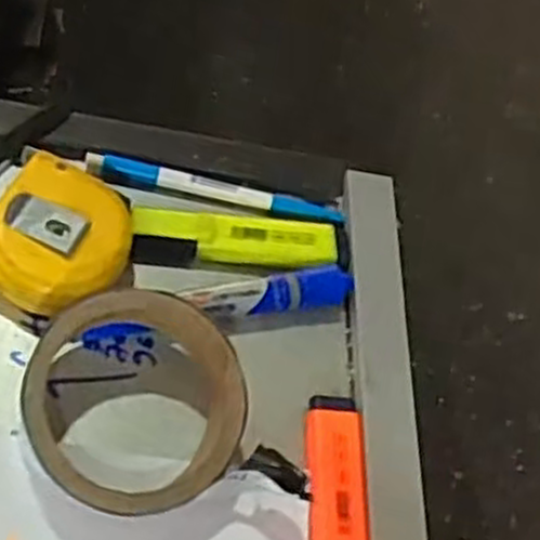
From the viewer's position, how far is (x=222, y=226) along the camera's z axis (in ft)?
1.413

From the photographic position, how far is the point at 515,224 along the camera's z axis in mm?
1571

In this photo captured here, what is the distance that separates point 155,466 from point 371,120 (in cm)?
136.2

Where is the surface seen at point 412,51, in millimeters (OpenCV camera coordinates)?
(347, -531, 2079)

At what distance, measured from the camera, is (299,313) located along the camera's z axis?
0.433 m

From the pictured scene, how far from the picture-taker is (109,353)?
0.399m

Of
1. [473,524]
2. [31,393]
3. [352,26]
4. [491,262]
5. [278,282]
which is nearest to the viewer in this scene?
[31,393]

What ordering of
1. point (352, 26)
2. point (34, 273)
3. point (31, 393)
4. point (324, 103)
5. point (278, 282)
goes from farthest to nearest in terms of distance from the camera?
point (352, 26) → point (324, 103) → point (278, 282) → point (34, 273) → point (31, 393)

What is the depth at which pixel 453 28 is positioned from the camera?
1995mm

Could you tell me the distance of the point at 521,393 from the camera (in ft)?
4.641

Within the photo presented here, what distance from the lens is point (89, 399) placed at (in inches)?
15.26

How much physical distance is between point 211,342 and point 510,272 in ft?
4.023

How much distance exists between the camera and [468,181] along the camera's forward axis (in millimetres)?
1587

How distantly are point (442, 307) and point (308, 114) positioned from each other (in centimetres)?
48.5

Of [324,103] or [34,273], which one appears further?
[324,103]

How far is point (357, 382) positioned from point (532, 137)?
4.432 ft

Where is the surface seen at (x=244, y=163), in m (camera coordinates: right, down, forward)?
(-0.014, -0.058, 0.470)

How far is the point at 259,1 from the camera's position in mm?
2010

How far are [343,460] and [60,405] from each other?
131 mm

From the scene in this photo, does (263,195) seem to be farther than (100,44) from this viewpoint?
No

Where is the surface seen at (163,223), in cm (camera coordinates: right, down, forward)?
(-5.2, -2.3, 42.0)

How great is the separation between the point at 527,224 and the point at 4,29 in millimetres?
1054
